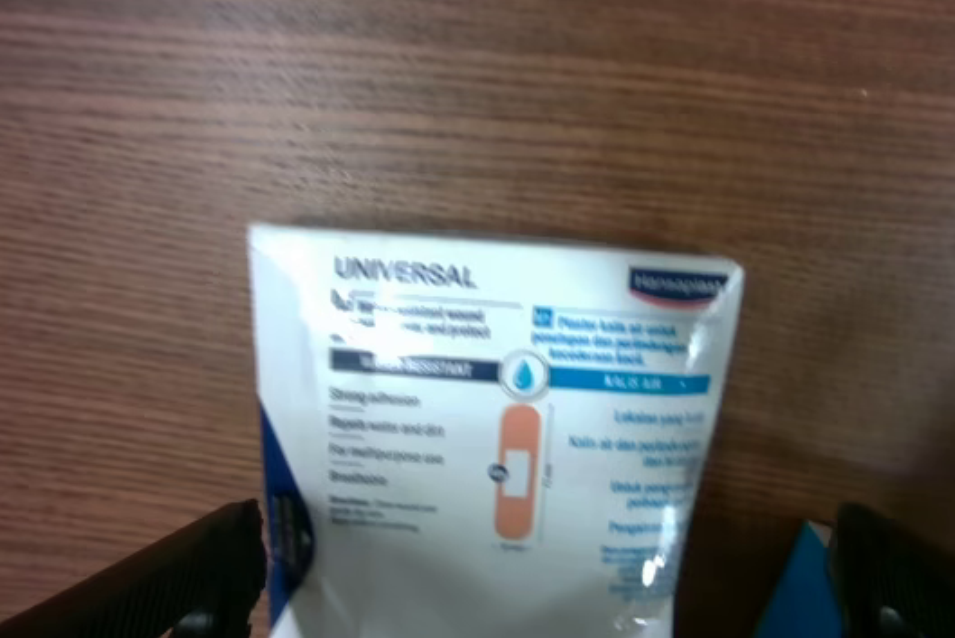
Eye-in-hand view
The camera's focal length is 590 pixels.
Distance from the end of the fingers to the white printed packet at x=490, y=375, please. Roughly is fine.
3 cm.

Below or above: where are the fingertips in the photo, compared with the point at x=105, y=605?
Above.

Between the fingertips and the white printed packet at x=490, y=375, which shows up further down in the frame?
The fingertips.

